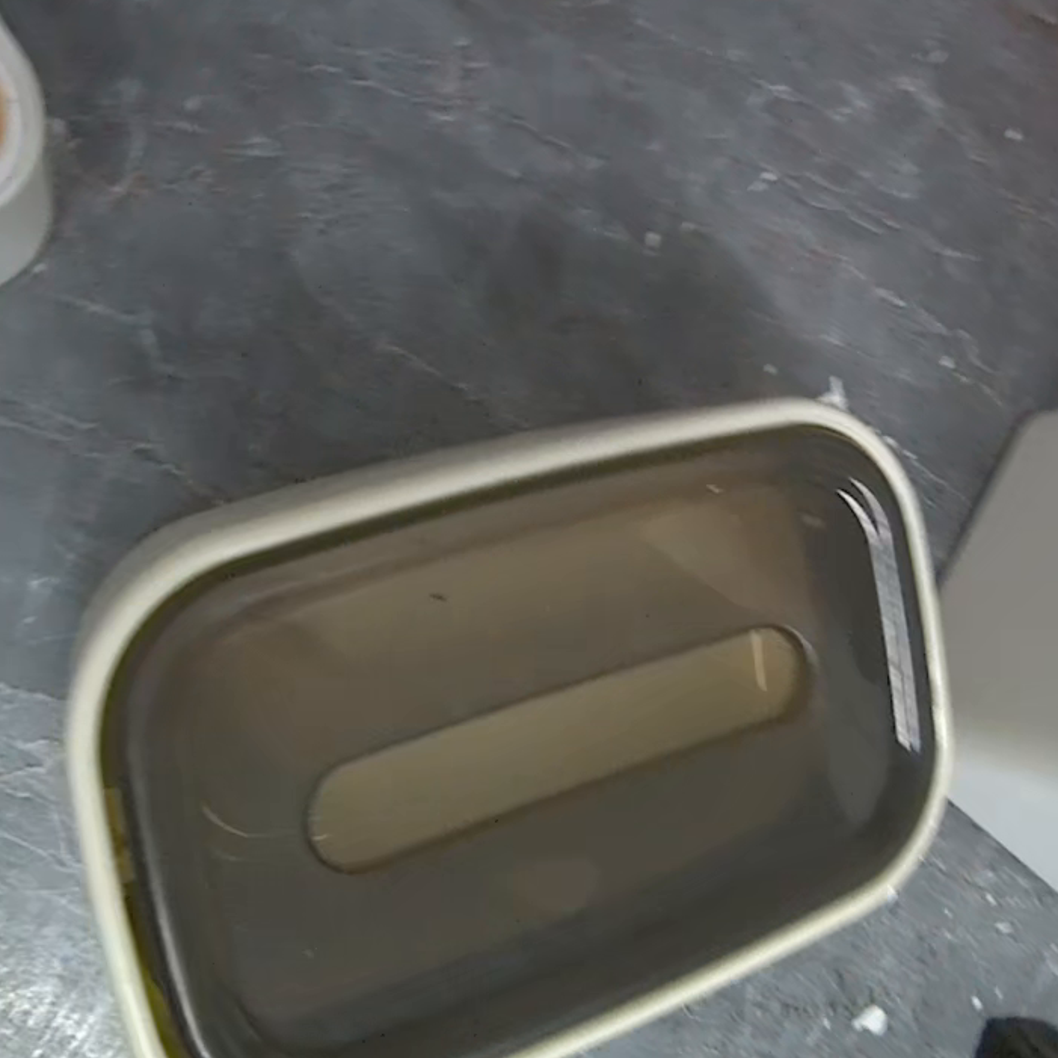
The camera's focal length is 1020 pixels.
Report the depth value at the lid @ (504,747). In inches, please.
8.5 in
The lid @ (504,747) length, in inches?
7.4 in
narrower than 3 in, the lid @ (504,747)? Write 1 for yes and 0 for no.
0
